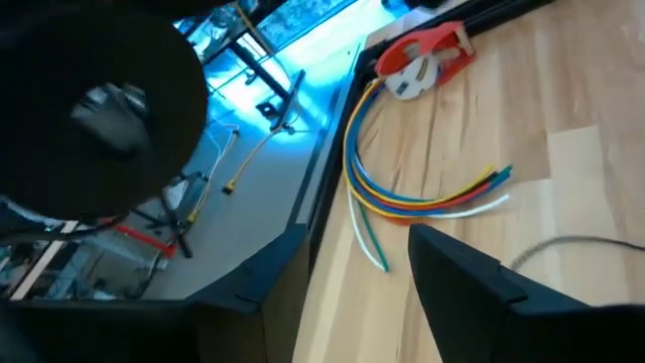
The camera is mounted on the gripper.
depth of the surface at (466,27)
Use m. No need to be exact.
0.47 metres
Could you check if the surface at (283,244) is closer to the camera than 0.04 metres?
No
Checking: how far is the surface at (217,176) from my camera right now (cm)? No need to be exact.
305 centimetres
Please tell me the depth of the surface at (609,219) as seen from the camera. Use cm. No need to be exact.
25 centimetres
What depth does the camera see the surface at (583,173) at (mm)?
279 millimetres
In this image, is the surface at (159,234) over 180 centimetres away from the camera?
Yes
